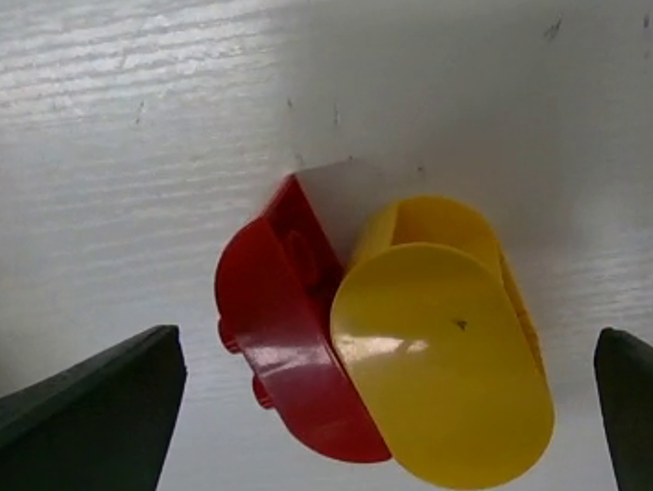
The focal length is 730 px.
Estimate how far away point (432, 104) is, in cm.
16.5
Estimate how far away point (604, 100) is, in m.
0.163
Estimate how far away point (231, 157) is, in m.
0.172
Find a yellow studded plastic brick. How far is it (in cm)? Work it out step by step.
Pixel: (432, 333)
Opposite edges: (382, 210), (493, 484)
Apparent span = sqrt((493 - 382)**2 + (484 - 210)**2) = 296 px
True span ~ 6.7 cm
Distance = focal length * true span / apparent span = 730 * 6.7 / 296 = 16.5 cm
